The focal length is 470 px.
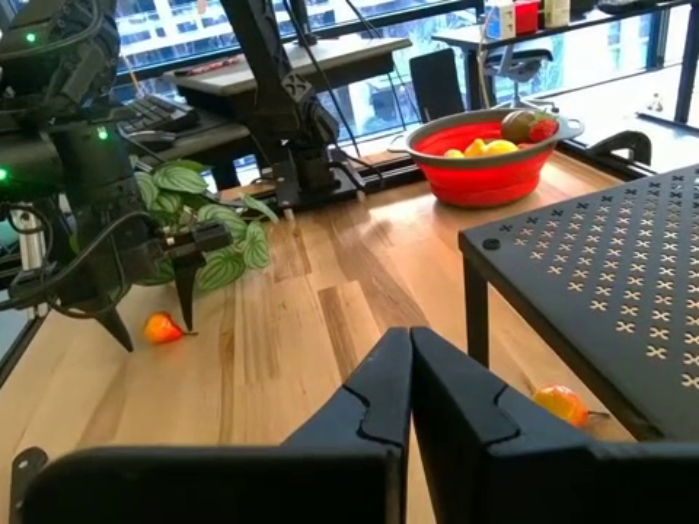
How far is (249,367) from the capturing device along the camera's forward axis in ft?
1.371

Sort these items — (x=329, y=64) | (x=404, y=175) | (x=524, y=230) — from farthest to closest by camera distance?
1. (x=329, y=64)
2. (x=404, y=175)
3. (x=524, y=230)

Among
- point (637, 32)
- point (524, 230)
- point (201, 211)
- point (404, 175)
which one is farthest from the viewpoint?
point (637, 32)

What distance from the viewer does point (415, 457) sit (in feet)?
0.999

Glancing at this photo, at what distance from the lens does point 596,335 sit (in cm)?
17.6

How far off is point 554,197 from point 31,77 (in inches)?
21.37

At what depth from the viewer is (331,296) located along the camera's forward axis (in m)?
0.491

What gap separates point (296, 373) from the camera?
1.312 feet

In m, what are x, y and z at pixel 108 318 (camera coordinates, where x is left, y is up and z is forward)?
(0.217, -0.051, 0.435)

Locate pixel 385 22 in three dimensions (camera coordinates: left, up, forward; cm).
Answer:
(-25.4, 169.6, 332.1)

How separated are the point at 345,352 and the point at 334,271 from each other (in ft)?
0.469

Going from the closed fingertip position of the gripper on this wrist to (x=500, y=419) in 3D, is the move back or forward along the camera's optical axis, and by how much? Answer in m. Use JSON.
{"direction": "back", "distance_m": 0.046}

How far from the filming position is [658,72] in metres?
3.654

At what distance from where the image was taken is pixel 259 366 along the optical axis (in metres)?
0.417

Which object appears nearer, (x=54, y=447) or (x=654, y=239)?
(x=654, y=239)

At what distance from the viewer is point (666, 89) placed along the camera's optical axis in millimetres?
3379

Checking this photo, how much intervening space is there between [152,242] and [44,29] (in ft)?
0.564

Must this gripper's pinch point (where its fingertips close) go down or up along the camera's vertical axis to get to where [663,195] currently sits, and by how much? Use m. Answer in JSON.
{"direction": "up", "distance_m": 0.056}

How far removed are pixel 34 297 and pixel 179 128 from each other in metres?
0.708

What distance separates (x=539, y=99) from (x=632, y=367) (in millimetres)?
3840

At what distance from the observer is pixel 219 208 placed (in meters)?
0.535

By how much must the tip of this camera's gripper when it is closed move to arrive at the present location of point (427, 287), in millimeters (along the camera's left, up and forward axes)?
(-63, -7, 360)

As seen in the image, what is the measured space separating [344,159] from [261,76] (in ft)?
0.681

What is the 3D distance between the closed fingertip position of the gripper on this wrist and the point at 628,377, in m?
0.095

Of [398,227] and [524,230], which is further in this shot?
[398,227]

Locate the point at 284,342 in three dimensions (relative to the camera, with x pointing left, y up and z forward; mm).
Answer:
(59, -74, 439)

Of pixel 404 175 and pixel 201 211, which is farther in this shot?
pixel 404 175
